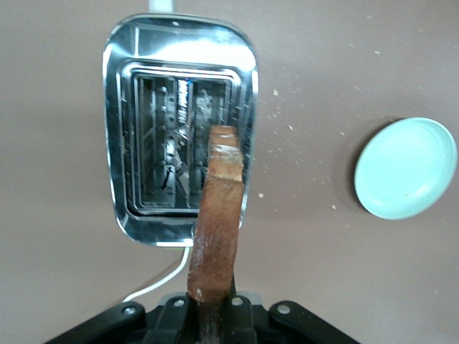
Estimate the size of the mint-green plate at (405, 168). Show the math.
Actual size ≈ 19.7 cm
Edge pixels: (366, 208), (445, 128)
Apparent size = √((445 - 366)² + (208 - 128)²) = 112 px
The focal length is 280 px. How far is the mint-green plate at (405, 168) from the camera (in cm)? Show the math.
Distance = focal length × actual size / apparent size = 280 × 19.7 / 112 = 49.2 cm
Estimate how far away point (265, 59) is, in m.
0.438
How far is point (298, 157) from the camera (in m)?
0.501
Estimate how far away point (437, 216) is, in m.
0.585
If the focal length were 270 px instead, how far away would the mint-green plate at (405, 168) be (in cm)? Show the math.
Distance = focal length × actual size / apparent size = 270 × 19.7 / 112 = 47.5 cm
